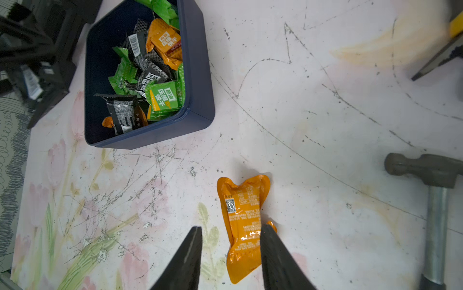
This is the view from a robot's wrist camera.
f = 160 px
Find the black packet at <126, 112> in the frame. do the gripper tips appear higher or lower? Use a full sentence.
The gripper tips are lower in the frame.
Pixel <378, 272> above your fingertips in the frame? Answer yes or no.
No.
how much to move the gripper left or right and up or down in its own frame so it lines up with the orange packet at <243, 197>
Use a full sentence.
The in-plane displacement from the gripper axis to the orange packet at <243, 197> amounts to 1.4 centimetres right and 3.5 centimetres down.
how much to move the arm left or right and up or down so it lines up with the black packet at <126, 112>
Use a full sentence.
The in-plane displacement between the gripper axis and the black packet at <126, 112> amounts to 13.9 centimetres left and 2.5 centimetres up.
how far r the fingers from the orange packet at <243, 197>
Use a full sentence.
From the end effector fingertips to the orange packet at <243, 197> it is 7.4 centimetres.
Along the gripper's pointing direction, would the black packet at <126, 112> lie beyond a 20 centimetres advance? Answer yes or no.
no
